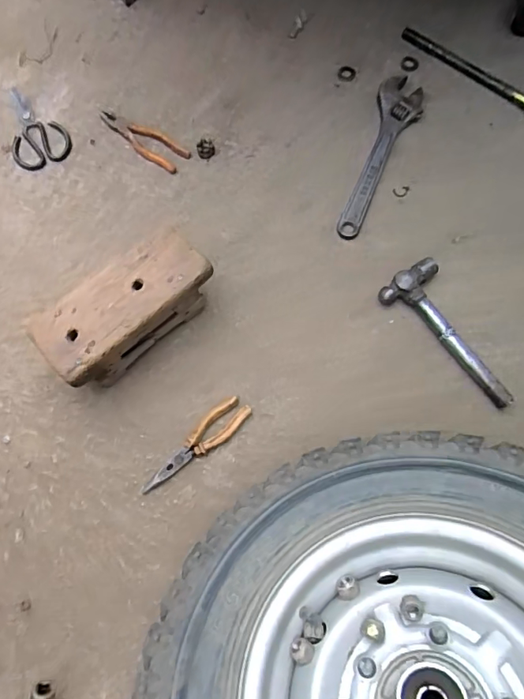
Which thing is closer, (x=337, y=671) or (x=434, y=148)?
(x=337, y=671)

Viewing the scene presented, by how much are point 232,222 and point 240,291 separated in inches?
5.13

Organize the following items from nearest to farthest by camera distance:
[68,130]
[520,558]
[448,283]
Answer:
[520,558], [448,283], [68,130]

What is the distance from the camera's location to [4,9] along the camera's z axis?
1.032 meters

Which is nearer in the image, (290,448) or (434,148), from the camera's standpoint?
(290,448)

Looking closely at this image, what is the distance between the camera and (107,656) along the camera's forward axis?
669 millimetres

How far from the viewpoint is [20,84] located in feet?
3.143

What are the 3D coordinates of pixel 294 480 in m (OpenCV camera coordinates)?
(0.040, 0.160, 0.615)

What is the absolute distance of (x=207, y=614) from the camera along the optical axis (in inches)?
20.58

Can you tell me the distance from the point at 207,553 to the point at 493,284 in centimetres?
59.1

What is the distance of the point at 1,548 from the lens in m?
0.707

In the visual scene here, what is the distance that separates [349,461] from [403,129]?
0.610m

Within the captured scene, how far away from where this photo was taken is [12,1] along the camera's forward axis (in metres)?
1.038

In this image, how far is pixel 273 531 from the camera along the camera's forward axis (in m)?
0.571

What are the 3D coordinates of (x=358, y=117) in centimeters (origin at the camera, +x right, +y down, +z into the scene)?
(17.0, -40.8, 89.9)

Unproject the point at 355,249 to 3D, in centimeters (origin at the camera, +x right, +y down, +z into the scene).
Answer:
(15.3, -16.3, 83.5)

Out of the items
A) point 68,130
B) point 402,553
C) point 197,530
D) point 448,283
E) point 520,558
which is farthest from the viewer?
point 68,130

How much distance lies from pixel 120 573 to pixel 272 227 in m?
0.578

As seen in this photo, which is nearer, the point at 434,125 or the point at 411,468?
the point at 411,468

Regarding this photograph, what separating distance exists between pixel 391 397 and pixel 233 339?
25.6cm

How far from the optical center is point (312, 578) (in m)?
0.561

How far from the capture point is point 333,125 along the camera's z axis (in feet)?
2.948

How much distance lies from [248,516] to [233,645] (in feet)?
0.448
